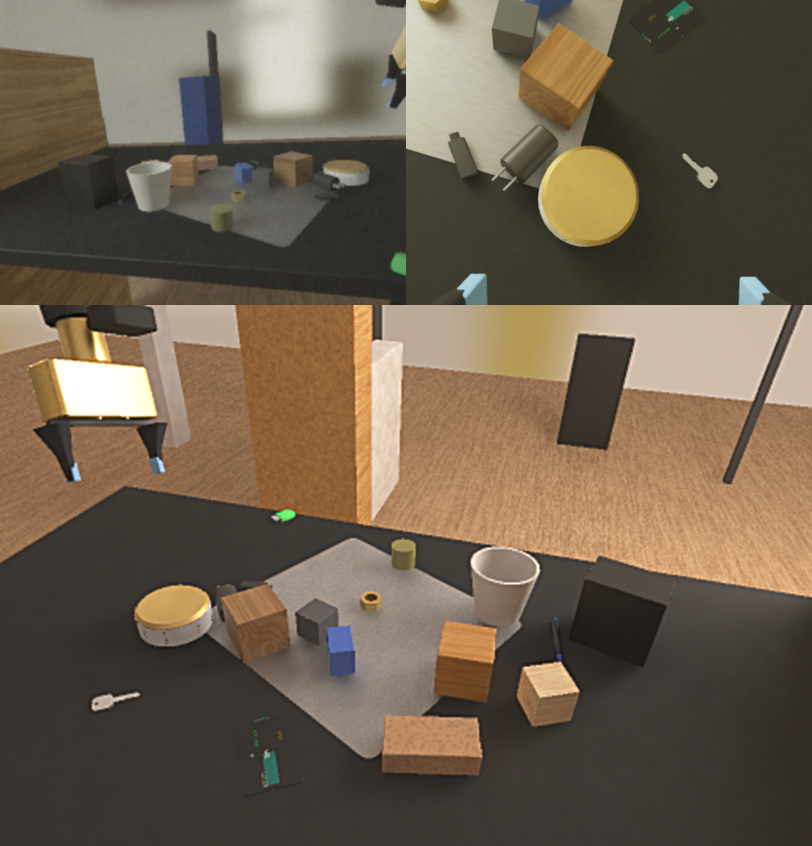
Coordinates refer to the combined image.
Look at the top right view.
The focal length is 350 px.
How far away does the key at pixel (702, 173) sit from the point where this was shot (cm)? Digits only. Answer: 36.6
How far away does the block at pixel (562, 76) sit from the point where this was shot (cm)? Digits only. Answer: 29.2
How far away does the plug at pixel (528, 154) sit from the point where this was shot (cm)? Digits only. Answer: 29.7
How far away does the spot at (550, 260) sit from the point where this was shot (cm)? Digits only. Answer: 30.6
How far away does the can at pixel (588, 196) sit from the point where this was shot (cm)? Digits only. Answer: 29.4
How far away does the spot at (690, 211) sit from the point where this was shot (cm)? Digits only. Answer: 35.4
